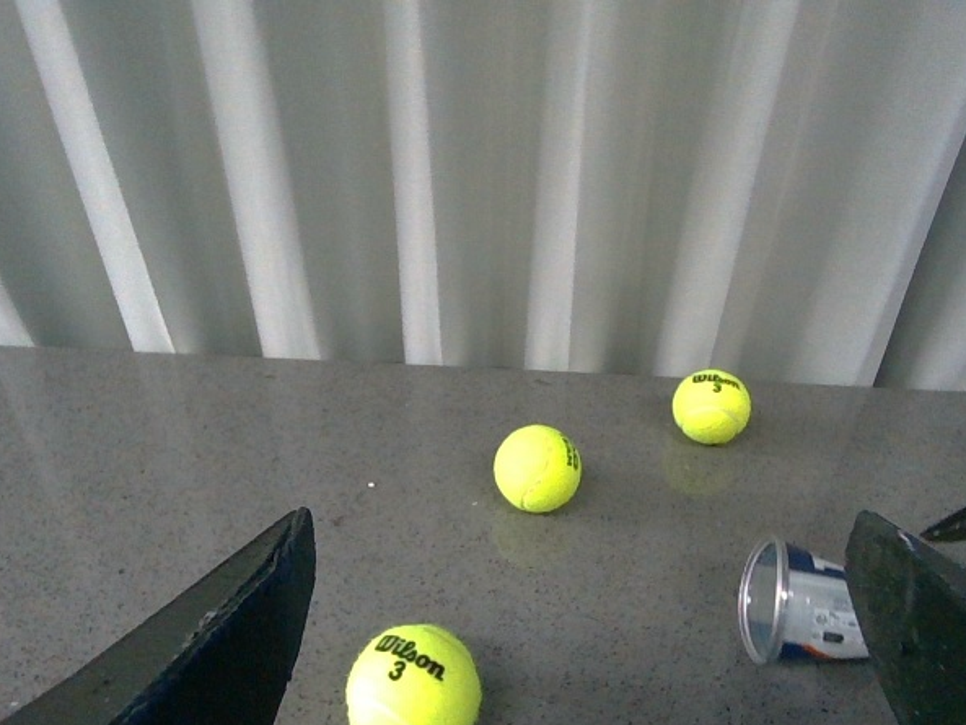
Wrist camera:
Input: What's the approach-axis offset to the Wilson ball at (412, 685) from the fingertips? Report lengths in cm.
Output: The gripper's remaining advance to be level with the Wilson ball at (412, 685) is 12 cm.
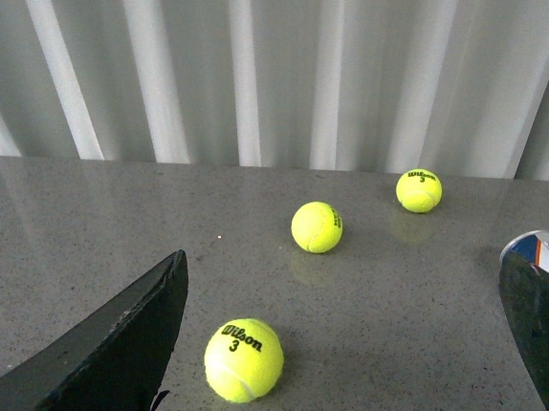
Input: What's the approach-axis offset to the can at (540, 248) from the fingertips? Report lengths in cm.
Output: The gripper's remaining advance to be level with the can at (540, 248) is 23 cm.
